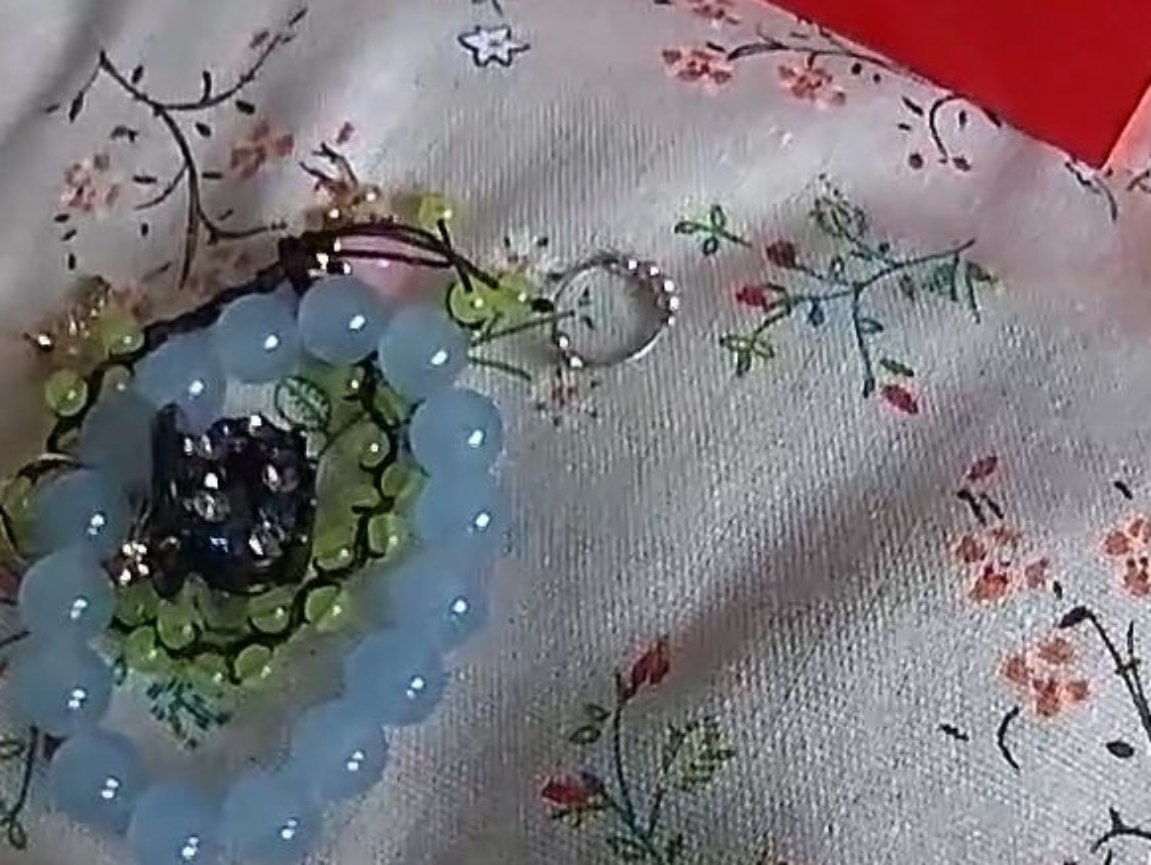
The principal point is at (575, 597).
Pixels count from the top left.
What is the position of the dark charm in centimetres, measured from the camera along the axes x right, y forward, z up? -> (-3.8, 14.4, 1.4)
